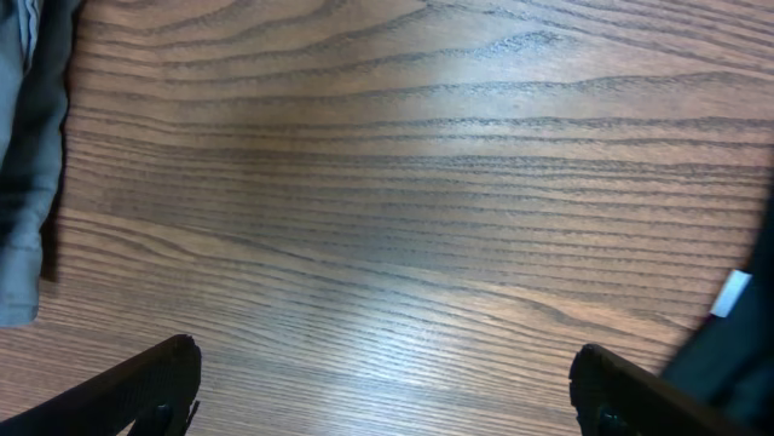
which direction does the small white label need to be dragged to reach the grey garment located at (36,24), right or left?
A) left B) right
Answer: A
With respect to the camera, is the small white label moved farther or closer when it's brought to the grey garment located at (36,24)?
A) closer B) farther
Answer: A
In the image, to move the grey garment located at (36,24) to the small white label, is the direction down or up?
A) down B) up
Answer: A
